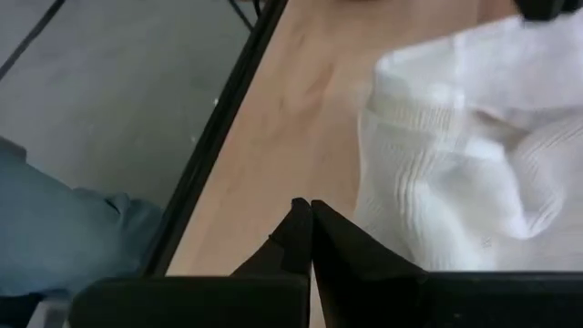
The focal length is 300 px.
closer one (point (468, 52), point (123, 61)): point (468, 52)
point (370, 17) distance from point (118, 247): 46.4 cm
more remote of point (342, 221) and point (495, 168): point (495, 168)
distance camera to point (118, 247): 45.3 cm
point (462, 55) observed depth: 18.7 cm
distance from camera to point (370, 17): 24.0 cm
